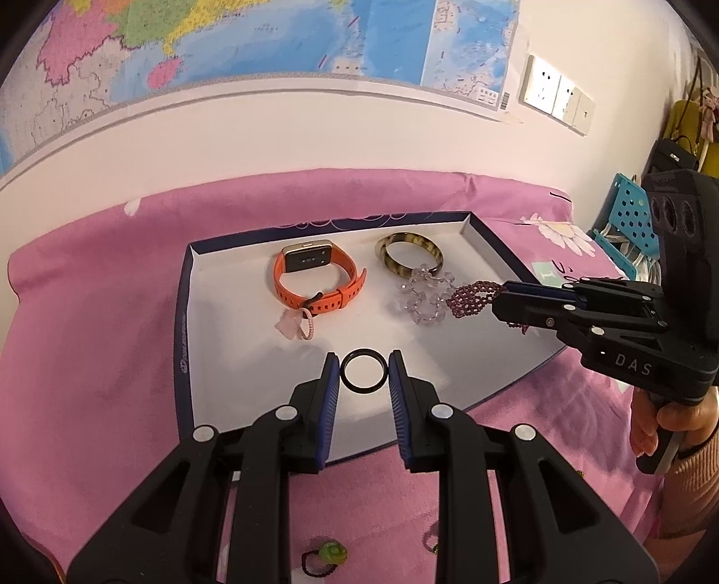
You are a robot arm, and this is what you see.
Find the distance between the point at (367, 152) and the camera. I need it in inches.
11.8 in

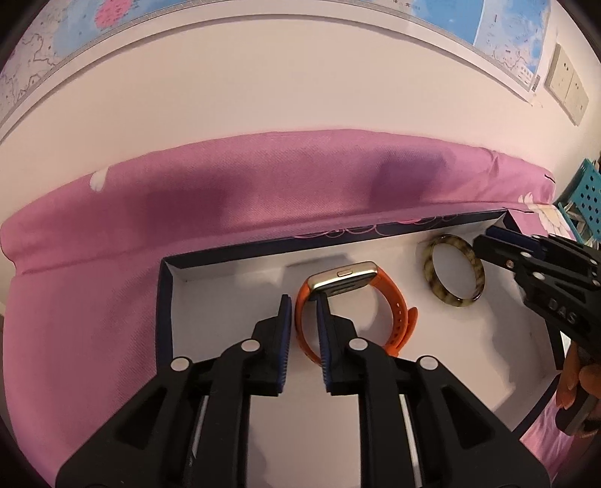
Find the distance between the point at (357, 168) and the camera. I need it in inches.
7.3 in

